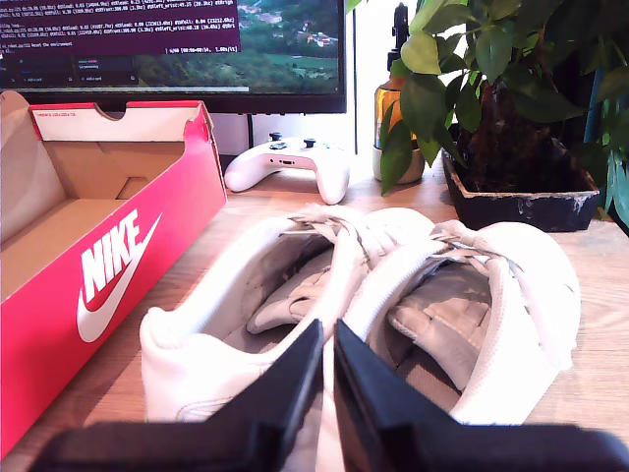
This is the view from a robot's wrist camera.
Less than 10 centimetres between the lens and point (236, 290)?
No
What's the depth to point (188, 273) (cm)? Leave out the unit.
40.3
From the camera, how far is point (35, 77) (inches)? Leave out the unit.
19.7
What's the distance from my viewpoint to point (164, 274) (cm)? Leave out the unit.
40.3
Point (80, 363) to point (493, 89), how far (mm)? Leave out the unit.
415
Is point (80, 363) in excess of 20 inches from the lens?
No
